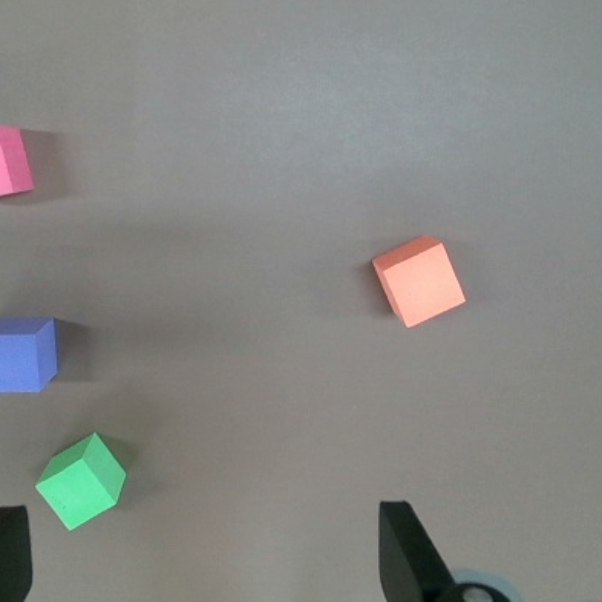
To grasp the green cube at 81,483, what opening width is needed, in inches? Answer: 3.2 in
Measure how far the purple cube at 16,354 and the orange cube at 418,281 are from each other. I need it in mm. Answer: 386 mm
